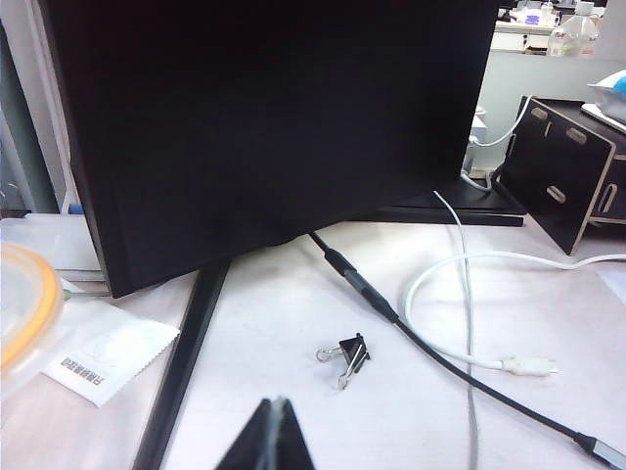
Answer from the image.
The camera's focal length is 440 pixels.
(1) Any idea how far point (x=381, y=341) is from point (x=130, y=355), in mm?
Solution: Approximately 178 mm
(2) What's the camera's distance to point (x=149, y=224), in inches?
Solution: Approximately 11.1 in
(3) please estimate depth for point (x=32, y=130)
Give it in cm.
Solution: Approximately 38.7 cm
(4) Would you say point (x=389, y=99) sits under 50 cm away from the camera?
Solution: Yes
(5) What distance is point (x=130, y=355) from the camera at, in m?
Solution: Approximately 0.300 m
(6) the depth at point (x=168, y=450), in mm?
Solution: Approximately 250 mm
